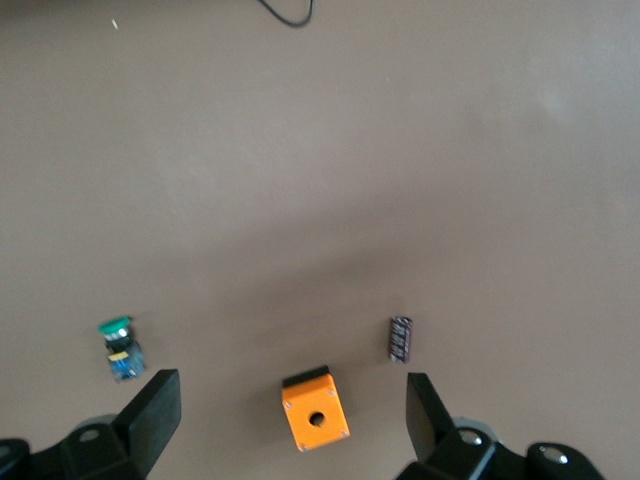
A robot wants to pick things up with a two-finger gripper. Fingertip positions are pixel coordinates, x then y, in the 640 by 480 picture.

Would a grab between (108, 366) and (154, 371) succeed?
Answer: Yes

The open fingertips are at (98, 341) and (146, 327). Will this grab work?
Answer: Yes

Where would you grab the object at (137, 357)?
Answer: [[102, 347], [147, 342]]

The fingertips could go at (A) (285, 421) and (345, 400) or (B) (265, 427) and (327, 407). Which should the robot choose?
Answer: A

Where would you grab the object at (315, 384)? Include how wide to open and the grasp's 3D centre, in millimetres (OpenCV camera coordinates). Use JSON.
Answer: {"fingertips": [[283, 416], [344, 396]], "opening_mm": 90, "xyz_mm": [-12, 234, 546]}

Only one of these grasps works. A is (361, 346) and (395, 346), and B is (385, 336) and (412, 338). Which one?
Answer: B

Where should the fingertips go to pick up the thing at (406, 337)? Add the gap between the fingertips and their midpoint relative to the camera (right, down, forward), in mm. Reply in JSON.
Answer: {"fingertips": [[383, 337], [414, 338]], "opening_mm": 47, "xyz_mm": [113, 143, 575]}

